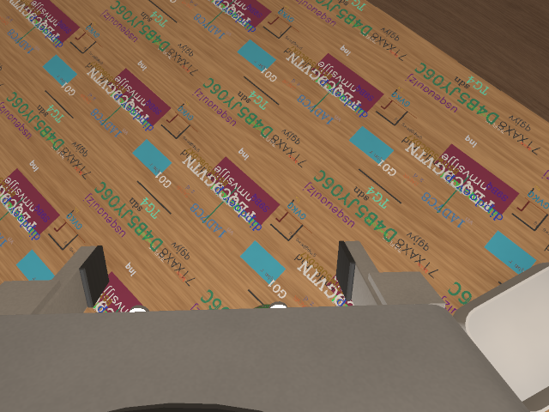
1. Current distance from fingertips to the tray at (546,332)? [centimetres]
About 40.5 cm
2. Which way should the end effector shift to line up with the surface at (419,150), left or right?
Right
3. Tell me how far the end effector's fingertips are from the surface at (213,281). [centimetres]
About 28.5 cm
